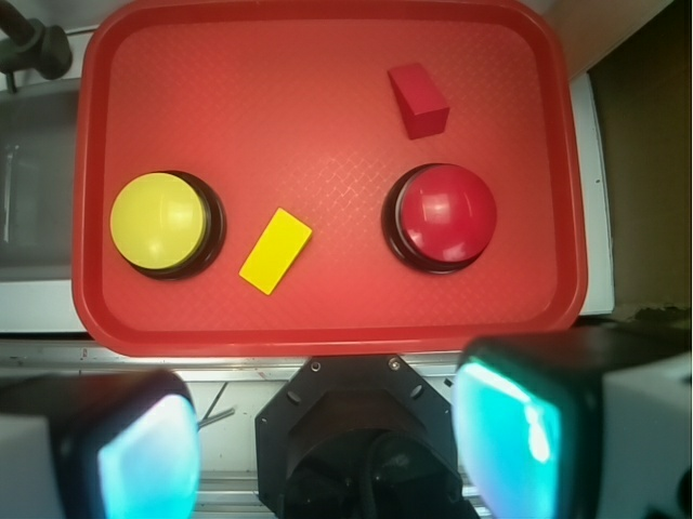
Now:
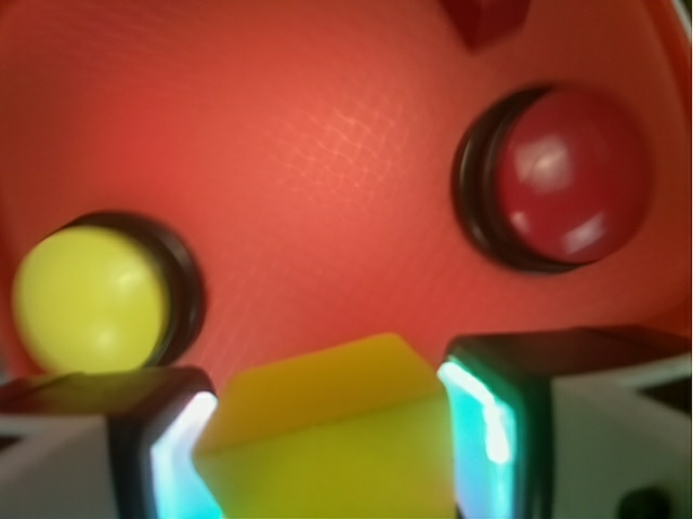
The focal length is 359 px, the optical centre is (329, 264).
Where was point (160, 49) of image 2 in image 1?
[235, 91]
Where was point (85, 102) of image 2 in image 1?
[180, 107]
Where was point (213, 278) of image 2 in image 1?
[228, 229]
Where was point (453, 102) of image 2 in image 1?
[393, 163]
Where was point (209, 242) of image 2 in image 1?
[232, 207]
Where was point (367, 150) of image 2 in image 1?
[338, 178]
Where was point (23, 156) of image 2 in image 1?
[129, 126]
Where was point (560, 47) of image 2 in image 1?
[463, 146]
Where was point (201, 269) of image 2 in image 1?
[222, 222]
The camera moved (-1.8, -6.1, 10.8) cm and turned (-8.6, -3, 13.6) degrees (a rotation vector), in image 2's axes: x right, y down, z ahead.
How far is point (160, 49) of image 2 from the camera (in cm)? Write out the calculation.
Match in image 1: (235, 91)
Lens distortion: too large to triangulate
Estimated depth ≈ 16.8 cm
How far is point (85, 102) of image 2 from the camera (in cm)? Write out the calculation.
Match in image 1: (180, 107)
Lens distortion: too large to triangulate
Estimated depth ≈ 17.2 cm
